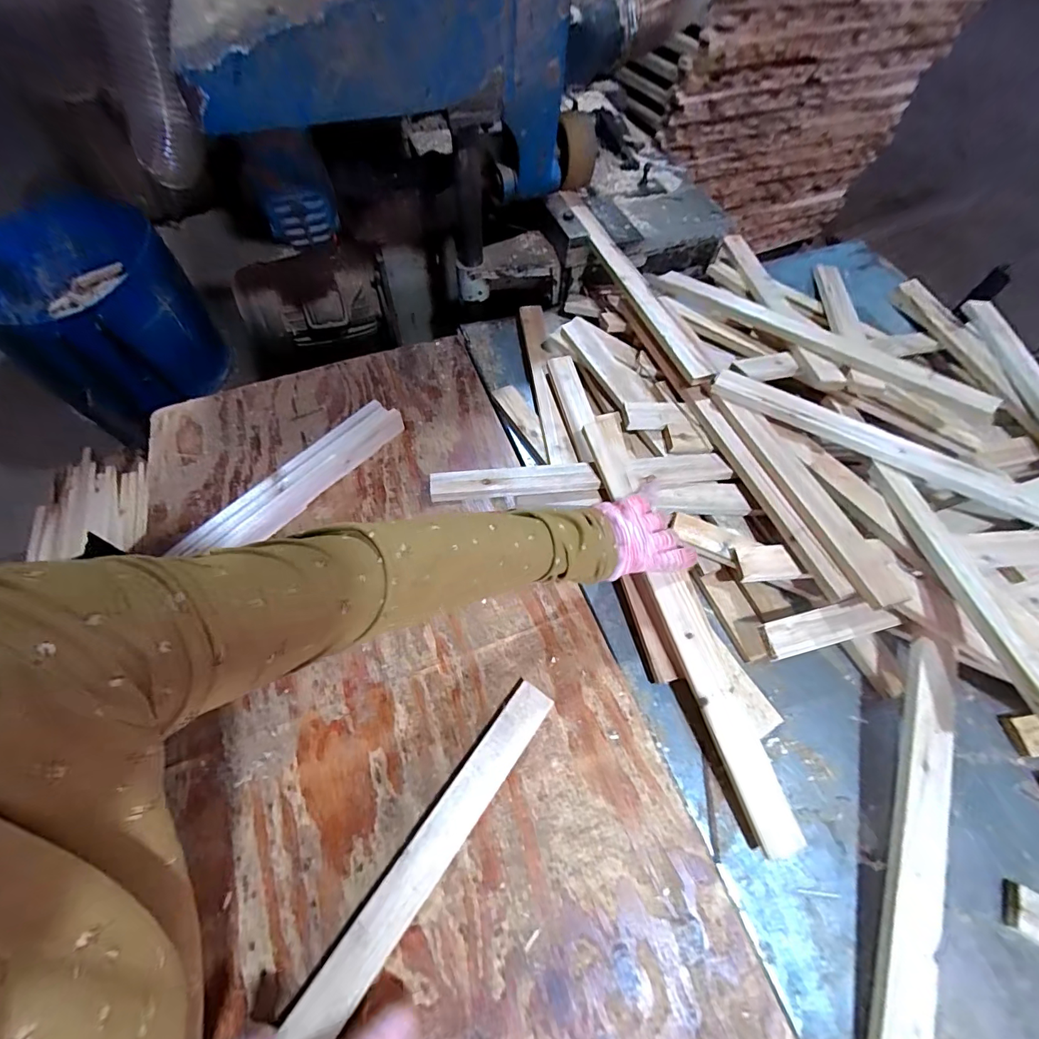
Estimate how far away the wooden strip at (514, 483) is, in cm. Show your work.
Opposite edges: (428, 489), (598, 478)
Physical size ≈ 21.8 cm
Size in pixels = √((598 - 428)² + (489 - 478)²) = 170 px
Focal length ≈ 450 px
Distance = focal length × physical size / size in pixels = 450 × 21.8 / 170 = 57.7 cm
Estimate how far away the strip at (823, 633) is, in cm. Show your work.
Opposite edges: (768, 648), (894, 614)
Physical size ≈ 14.9 cm
Size in pixels = √((894 - 768)² + (648 - 614)²) = 131 px
Distance = focal length × physical size / size in pixels = 450 × 14.9 / 131 = 51.2 cm
